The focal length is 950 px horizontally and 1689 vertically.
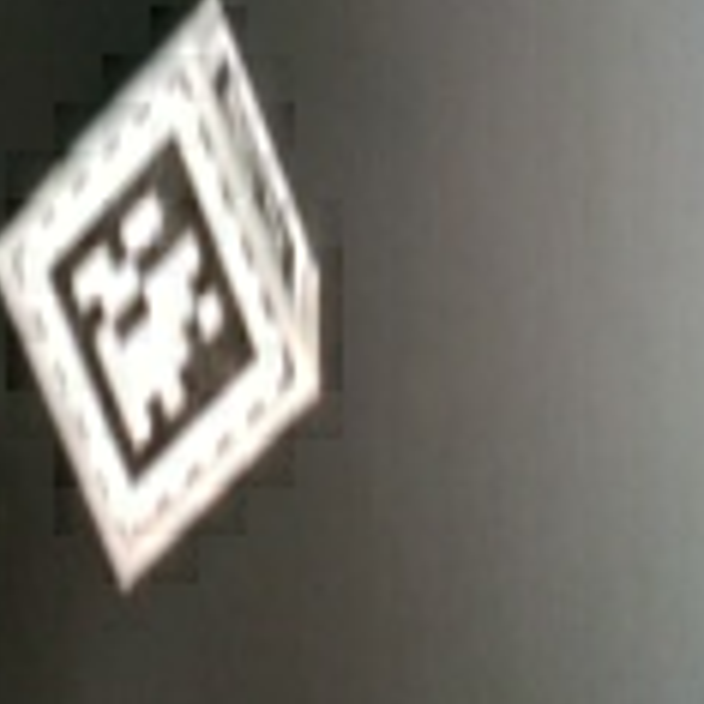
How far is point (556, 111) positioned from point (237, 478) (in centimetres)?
6.0

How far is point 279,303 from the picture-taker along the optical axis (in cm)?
11.9

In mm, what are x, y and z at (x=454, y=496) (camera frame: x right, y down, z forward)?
(16, 13, 157)

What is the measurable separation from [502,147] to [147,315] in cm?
5.9

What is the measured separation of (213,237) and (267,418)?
0.015 metres

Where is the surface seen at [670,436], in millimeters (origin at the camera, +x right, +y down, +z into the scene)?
(50, 7, 156)

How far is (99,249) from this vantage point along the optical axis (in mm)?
117

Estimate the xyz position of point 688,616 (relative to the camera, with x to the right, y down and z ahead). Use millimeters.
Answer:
(54, 24, 162)

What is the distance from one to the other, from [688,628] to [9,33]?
4.75 inches

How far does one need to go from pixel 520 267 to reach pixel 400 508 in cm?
2.9

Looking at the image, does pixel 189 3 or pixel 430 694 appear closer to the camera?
pixel 189 3

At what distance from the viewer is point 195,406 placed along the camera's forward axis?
12.1cm

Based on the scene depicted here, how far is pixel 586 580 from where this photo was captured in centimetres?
16.0

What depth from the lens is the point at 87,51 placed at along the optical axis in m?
0.142

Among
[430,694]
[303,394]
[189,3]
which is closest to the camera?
[303,394]

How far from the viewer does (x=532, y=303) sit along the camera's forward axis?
152 mm

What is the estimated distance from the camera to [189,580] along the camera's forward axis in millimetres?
158

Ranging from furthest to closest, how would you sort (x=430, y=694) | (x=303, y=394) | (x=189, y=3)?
(x=430, y=694) → (x=189, y=3) → (x=303, y=394)

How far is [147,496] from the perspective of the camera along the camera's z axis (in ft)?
0.403

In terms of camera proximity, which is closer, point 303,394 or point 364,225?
point 303,394

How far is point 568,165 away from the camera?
0.488 ft

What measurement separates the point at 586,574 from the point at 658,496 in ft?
0.043

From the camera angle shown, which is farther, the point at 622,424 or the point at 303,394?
the point at 622,424
